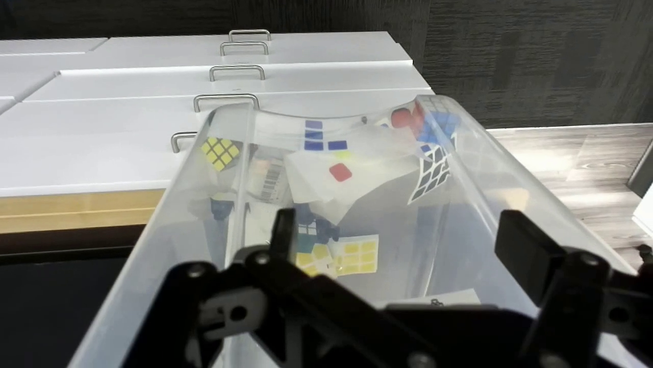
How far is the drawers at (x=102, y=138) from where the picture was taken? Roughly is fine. The depth is 57 cm.
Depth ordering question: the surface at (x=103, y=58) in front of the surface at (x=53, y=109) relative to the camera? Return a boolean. False
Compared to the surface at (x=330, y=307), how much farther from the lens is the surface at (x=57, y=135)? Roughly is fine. The gap is 49 cm.
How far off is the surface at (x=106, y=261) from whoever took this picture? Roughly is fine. It's about 42 cm away.
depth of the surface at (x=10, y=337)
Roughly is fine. 36 cm.
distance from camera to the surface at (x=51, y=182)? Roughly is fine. 48 cm from the camera.
